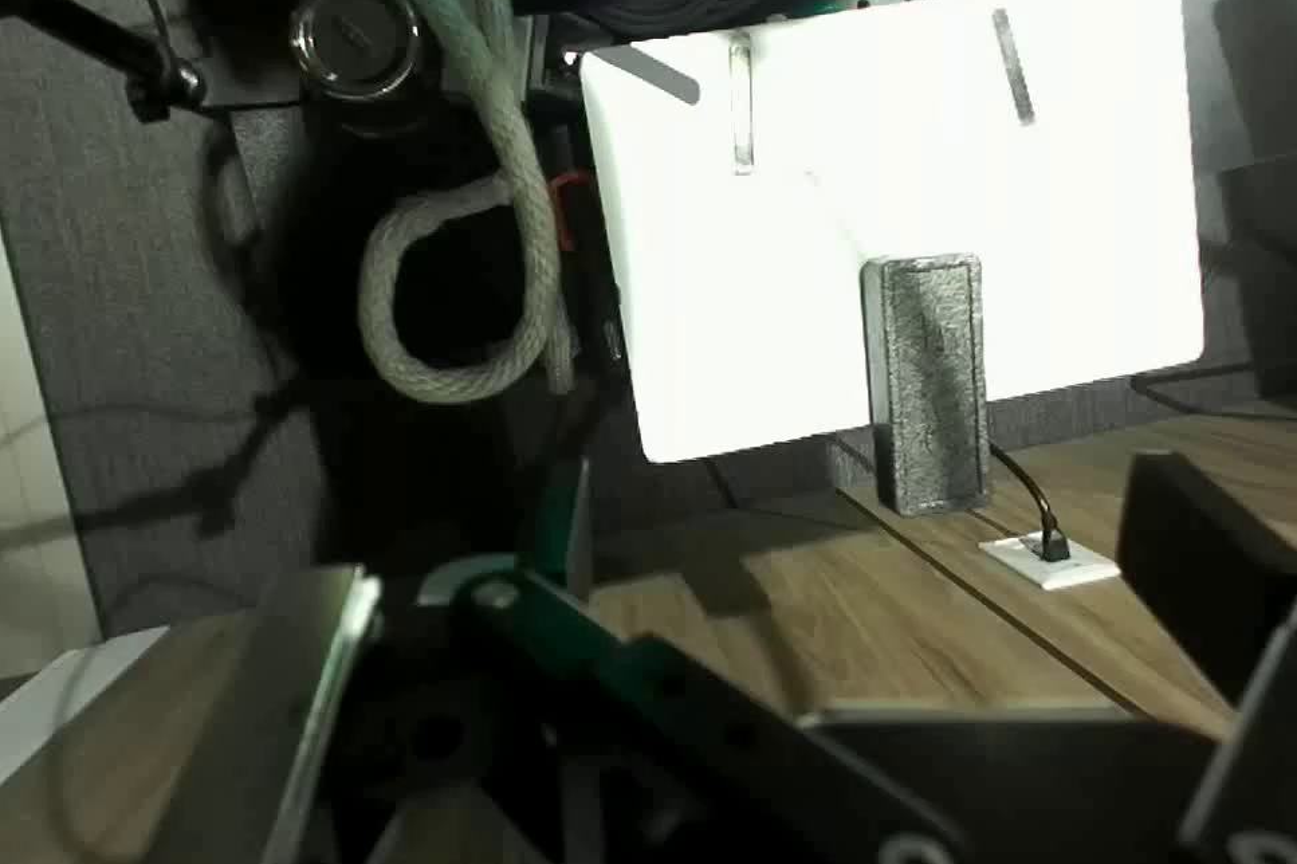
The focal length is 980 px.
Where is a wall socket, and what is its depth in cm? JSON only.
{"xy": [1050, 560], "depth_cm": 99.5}
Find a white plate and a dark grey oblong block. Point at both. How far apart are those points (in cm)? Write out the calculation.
White plate: pixel (751, 350), depth ≈ 48.4 cm
Dark grey oblong block: pixel (926, 377), depth ≈ 48.6 cm
Difference in the image plane ≈ 8.7 cm
Depth difference = 48.6 − 48.4 = 0.2 cm
Distance = √(difference in the image plane² + depth difference²) = √(8.7² + 0.2²) = 8.7 cm
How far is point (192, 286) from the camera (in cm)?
125.4
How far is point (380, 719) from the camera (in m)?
0.111
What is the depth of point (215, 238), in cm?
125.3
